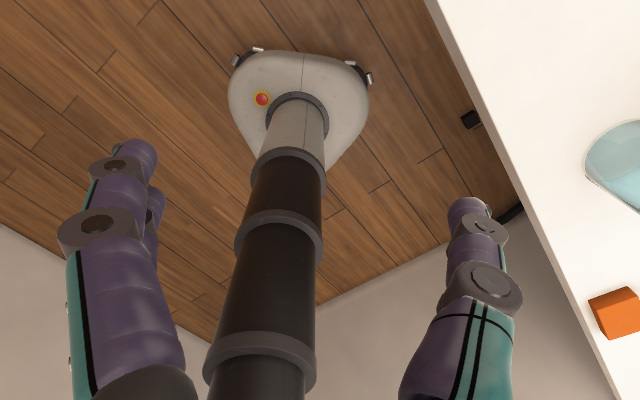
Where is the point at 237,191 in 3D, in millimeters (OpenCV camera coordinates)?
(-361, -37, 1342)

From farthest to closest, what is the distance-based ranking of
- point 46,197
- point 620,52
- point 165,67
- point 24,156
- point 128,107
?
point 46,197 → point 24,156 → point 128,107 → point 165,67 → point 620,52

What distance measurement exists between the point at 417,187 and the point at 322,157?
80.0 cm

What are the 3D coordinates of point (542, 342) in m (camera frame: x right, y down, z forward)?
(0.728, 0.466, 1.004)

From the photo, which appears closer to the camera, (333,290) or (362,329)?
(362,329)

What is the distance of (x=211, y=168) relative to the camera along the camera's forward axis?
4.191 feet

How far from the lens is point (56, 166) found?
1.27 meters

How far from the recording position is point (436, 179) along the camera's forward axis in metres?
1.32

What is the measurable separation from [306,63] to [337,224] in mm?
803

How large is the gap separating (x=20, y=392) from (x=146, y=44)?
1412mm

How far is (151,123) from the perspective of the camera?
1.17m

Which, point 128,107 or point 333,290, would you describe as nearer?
point 128,107

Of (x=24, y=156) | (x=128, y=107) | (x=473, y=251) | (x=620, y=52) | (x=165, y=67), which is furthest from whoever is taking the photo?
(x=24, y=156)

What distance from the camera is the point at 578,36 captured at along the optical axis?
29.4 cm

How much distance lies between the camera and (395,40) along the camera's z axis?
1.01m

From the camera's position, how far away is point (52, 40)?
1.01m

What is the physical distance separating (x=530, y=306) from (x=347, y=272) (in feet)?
2.65

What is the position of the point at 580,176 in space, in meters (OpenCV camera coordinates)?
(0.323, -0.029, 0.381)

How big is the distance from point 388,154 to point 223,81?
2.236 ft

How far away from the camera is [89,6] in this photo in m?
0.95

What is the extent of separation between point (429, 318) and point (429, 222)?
0.42 metres

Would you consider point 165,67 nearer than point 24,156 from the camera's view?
Yes

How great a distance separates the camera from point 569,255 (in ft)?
1.50
